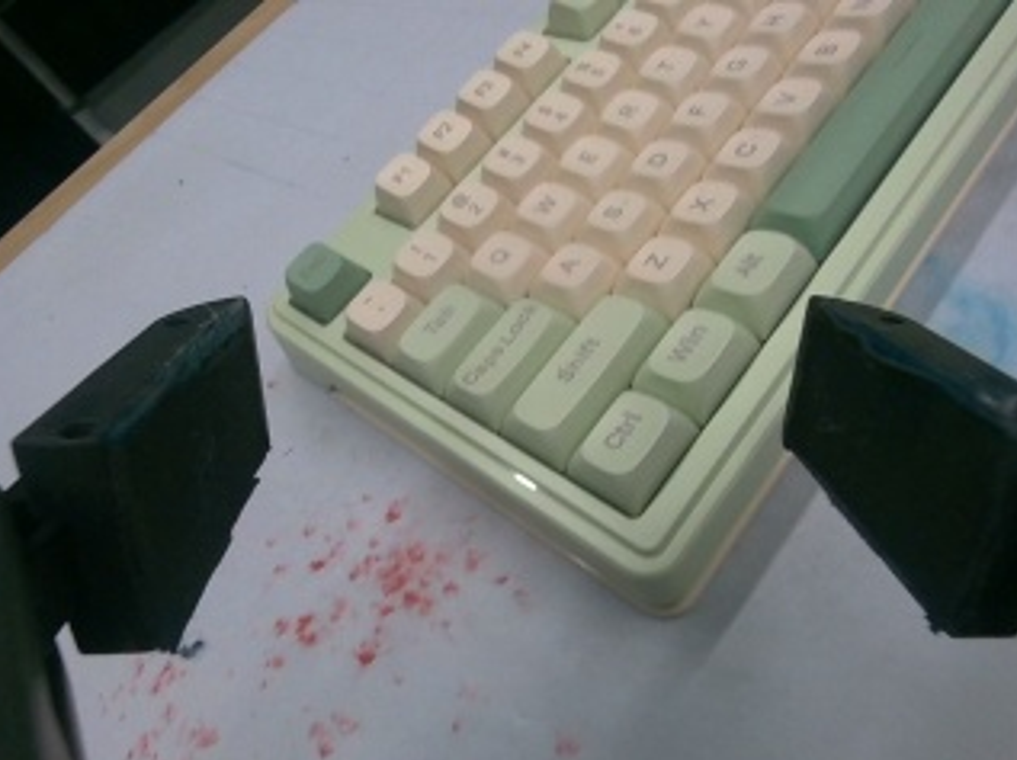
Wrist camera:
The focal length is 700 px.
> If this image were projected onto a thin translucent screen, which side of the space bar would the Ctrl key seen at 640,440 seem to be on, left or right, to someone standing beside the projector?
left
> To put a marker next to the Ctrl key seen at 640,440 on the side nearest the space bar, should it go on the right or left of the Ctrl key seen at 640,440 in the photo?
right
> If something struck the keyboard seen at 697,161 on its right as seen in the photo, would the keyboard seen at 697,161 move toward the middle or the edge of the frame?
the middle
